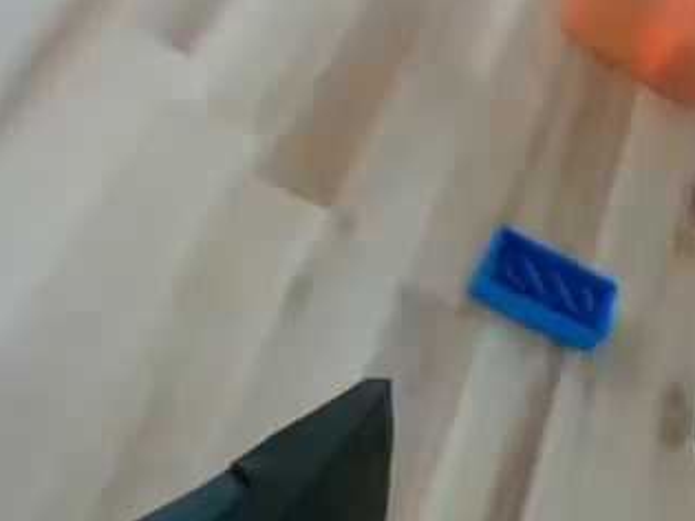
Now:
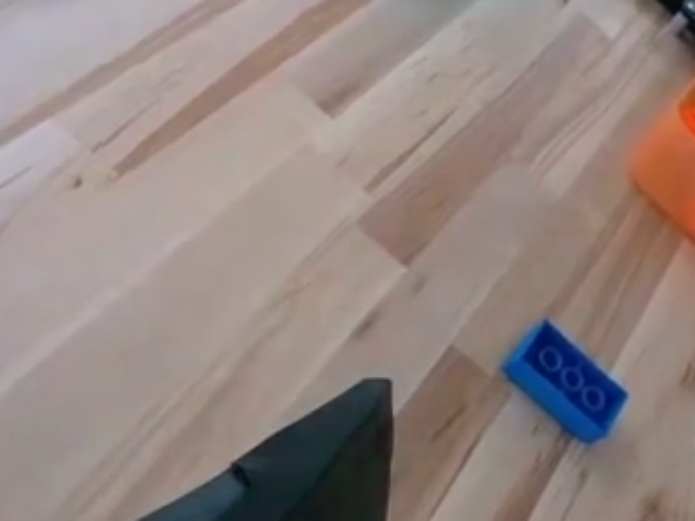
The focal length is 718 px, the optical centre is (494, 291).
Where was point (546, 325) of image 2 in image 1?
[505, 232]
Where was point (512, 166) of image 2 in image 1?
[423, 54]
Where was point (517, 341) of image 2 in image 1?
[478, 259]
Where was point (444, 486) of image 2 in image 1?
[437, 444]
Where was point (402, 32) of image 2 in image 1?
out of view
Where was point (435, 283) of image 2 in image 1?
[367, 218]
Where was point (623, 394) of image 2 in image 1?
[612, 285]
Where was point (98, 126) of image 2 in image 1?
out of view
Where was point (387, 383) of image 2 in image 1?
on the gripper
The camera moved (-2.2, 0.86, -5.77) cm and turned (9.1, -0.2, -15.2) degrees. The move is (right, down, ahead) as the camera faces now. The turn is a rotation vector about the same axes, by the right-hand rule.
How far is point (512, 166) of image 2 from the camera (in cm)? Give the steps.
In image 1: (423, 54)
Lens distortion: small
With the camera's turn undone = (423, 54) rotated by (-9.1, 0.2, 15.2) degrees = (476, 165)
Disparity in x = 476 − 512 = -36 px
Pixels from centre = 476 − 494 = -18 px
Depth = (focal length × move right − pixels from centre × move ahead) / disparity = (718 × (-2.2) − (-18) × (-5.77)) / (-36) = (-1579.6 − 103.86) / (-36) = -1683.46 / (-36) = 46.8 cm
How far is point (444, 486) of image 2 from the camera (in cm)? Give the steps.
In image 1: (437, 444)
Lens distortion: small
With the camera's turn undone = (437, 444) rotated by (-9.1, 0.2, 15.2) degrees = (382, 546)
Disparity in x = 382 − 444 = -62 px
Pixels from centre = 382 − 494 = -112 px
Depth = (focal length × move right − pixels from centre × move ahead) / disparity = (718 × (-2.2) − (-112) × (-5.77)) / (-62) = (-1579.6 − 646.24) / (-62) = -2225.84 / (-62) = 35.9 cm
